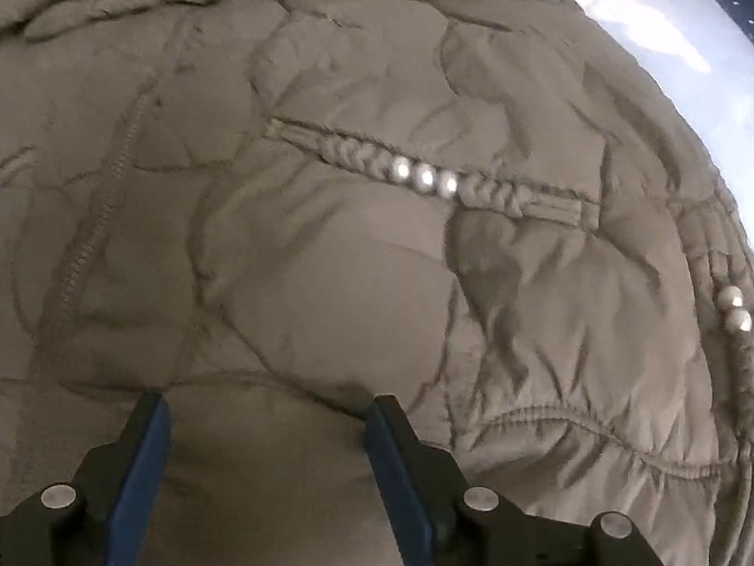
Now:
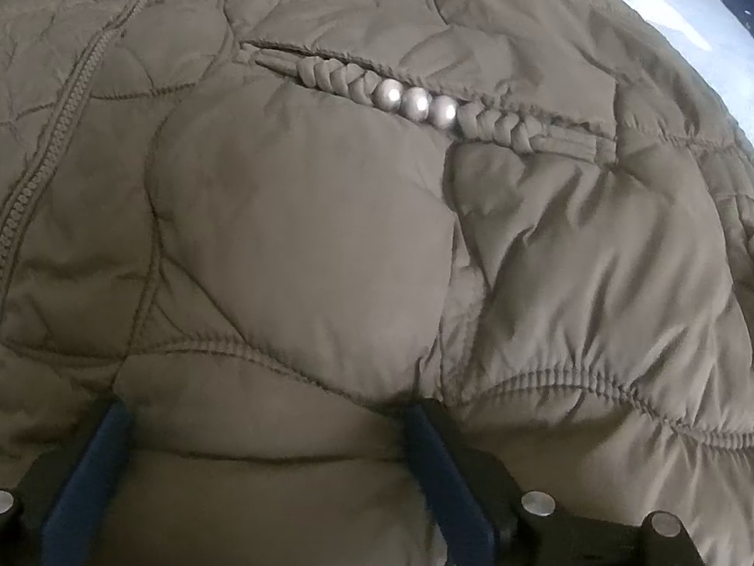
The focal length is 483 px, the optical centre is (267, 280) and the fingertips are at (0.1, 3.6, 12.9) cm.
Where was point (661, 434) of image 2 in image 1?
[633, 464]
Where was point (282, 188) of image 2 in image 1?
[307, 258]
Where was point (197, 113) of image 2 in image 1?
[232, 188]
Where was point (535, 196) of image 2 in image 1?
[525, 257]
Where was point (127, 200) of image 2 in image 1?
[172, 262]
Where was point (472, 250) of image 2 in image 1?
[472, 304]
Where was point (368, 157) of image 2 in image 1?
[380, 229]
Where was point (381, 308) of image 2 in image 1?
[390, 351]
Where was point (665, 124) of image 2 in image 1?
[647, 183]
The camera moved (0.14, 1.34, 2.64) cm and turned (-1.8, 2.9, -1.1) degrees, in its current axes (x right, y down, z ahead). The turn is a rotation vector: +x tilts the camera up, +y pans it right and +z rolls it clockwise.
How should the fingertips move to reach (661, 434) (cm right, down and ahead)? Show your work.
Same point in image 1: (633, 464)
Lens distortion: too large to triangulate
Estimated depth ~ 8.5 cm
Right of the camera ~ 9.8 cm
Down from the camera ~ 3.8 cm
From the fingertips = (right, down, depth) - fingertips = (9.8, 3.8, 8.5) - (0.1, 3.6, 12.9) = (9.7, 0.2, -4.4) cm
Would the fingertips close on that exact spot? no
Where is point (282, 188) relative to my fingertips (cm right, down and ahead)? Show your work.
Same point in image 1: (307, 258)
Lens distortion: small
Corrected for the turn = (307, 258) rotated by (1.8, -2.9, 1.1) degrees = (283, 243)
Shift in y = 243 - 188 = 55 px
Pixels from centre = 243 - 280 = -37 px
Depth = (focal length * move down - pixels from centre * move ahead) / shift = (483 * 1.34 - (-37) * 2.64) / 55 = (647.22 - (-97.68)) / 55 = 744.9 / 55 = 13.5 cm
Right of the camera = (x - centre x) * depth / focal length = (282 - 267) * 13.5 / 483 = 0.4 cm
Down from the camera = (y - centre y) * depth / focal length = (188 - 280) * 13.5 / 483 = -2.6 cm
From the fingertips = (right, down, depth) - fingertips = (0.4, -2.6, 13.5) - (0.1, 3.6, 12.9) = (0.3, -6.2, 0.6) cm
Would the fingertips close on that exact spot? no
